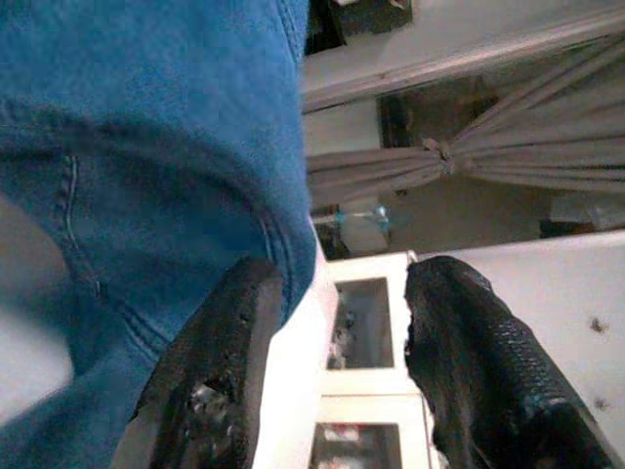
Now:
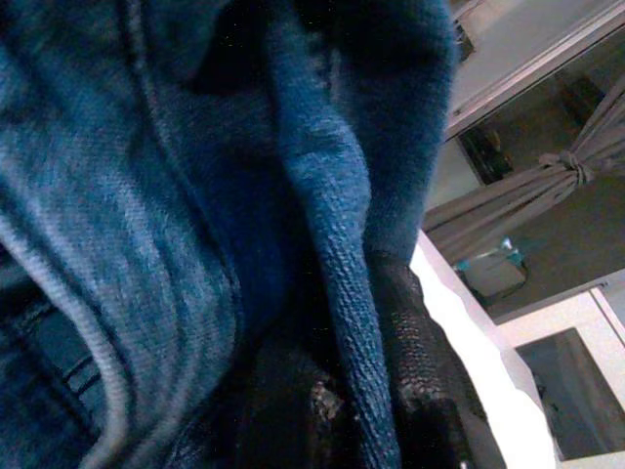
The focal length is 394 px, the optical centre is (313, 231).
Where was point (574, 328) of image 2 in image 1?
[385, 278]
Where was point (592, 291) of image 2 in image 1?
[408, 252]
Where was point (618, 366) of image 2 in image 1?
[403, 312]
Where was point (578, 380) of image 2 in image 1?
[373, 316]
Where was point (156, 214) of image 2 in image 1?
out of view
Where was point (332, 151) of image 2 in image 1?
out of view
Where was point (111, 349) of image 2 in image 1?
out of view
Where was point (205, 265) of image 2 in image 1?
out of view
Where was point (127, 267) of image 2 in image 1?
out of view
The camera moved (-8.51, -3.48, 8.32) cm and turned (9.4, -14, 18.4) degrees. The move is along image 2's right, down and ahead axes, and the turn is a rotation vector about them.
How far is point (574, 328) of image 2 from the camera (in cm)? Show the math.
In image 1: (385, 278)
Lens distortion: small
Corrected for the turn = (385, 278) rotated by (-9.4, 14, -18.4) degrees = (518, 306)
Shift in x = 518 − 574 = -56 px
Pixels from centre = 518 − 313 = 205 px
Depth = (focal length × move right − pixels from centre × move ahead) ÷ shift = (394 × (-8.51) − 205 × 8.32) ÷ (-56) = (-3352.94 − 1705.6) ÷ (-56) = -5058.54 ÷ (-56) = 90.3 cm
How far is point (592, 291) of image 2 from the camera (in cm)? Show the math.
In image 1: (408, 252)
Lens distortion: small
Corrected for the turn = (408, 252) rotated by (-9.4, 14, -18.4) degrees = (533, 271)
Shift in x = 533 − 592 = -59 px
Pixels from centre = 533 − 313 = 220 px
Depth = (focal length × move right − pixels from centre × move ahead) ÷ shift = (394 × (-8.51) − 220 × 8.32) ÷ (-59) = (-3352.94 − 1830.4) ÷ (-59) = -5183.34 ÷ (-59) = 87.9 cm
